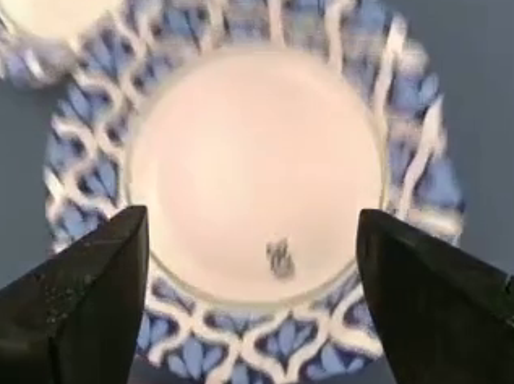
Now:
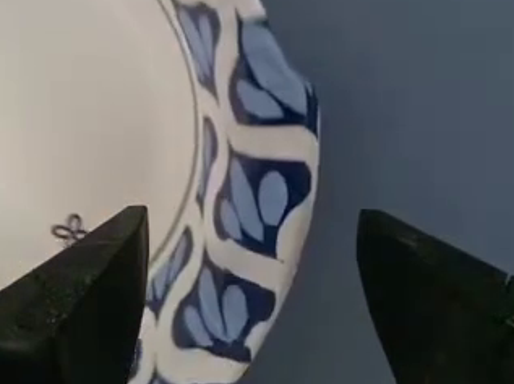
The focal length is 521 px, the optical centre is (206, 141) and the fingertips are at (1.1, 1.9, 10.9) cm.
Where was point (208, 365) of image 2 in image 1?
[364, 342]
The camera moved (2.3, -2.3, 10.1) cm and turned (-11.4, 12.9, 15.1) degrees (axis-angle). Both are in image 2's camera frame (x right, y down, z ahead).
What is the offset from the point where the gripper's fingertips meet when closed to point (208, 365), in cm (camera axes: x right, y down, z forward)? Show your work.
Same point in image 1: (364, 342)
Lens distortion: small
Corrected for the turn = (364, 342) rotated by (11.4, -12.9, -15.1) degrees = (268, 196)
Shift in y = 196 - 365 = -169 px
Pixels from centre = 196 - 141 = 55 px
Depth = (focal length · move down - pixels from centre · move ahead) / shift = (521 · (-2.3) - 55 · 10.1) / (-169) = (-1198.3 - 555.5) / (-169) = -1753.8 / (-169) = 10.4 cm
Right of the camera = (x - centre x) · depth / focal length = (208 - 206) · 10.4 / 521 = 0.0 cm
Down from the camera = (y - centre y) · depth / focal length = (365 - 141) · 10.4 / 521 = 4.5 cm
Offset = (right, down, depth) - fingertips = (0.0, 4.5, 10.4) - (1.1, 1.9, 10.9) = (-1.1, 2.6, -0.5) cm
Between the fingers? no
